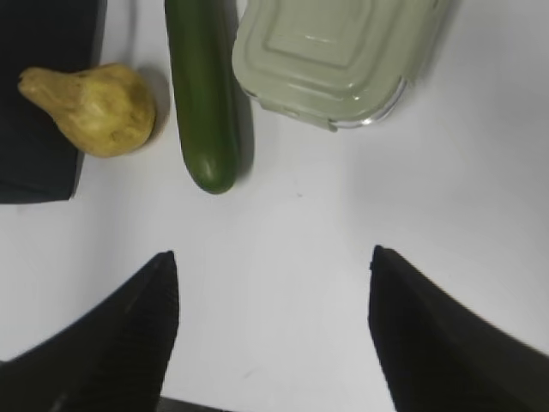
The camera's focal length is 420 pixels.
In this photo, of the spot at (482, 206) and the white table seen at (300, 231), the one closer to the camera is the spot at (482, 206).
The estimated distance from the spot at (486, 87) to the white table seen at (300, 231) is 13.7 cm.
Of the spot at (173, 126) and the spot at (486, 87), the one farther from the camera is the spot at (173, 126).
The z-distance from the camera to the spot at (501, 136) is 23.2 cm.
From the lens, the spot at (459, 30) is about 24.8 cm away.
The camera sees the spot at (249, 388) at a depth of 27.5 cm.
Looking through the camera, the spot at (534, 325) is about 21.4 cm away.
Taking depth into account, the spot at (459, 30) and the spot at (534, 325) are 16.7 cm apart.
